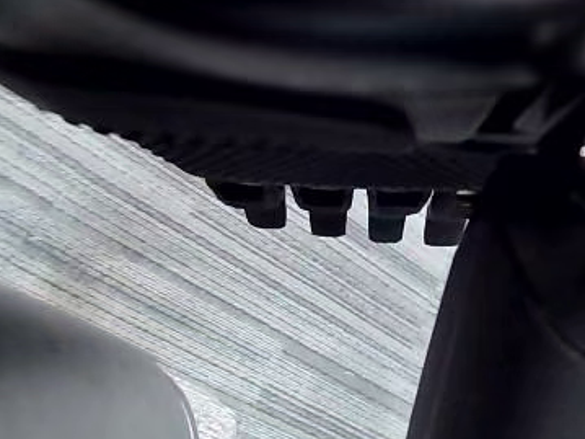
1. Give the depth of the surface at 39,227 relative to the camera. Roughly is fine. Say it as you would aloud.
Five hundred forty-seven millimetres.
2. What's the z-distance of the surface at 574,0 from the camera? Roughly is fine. Say it as you would aloud.
Forty-two millimetres.
3. Is distance camera to the surface at 31,136 smaller than 1000 millimetres? Reply YES or NO.
YES.
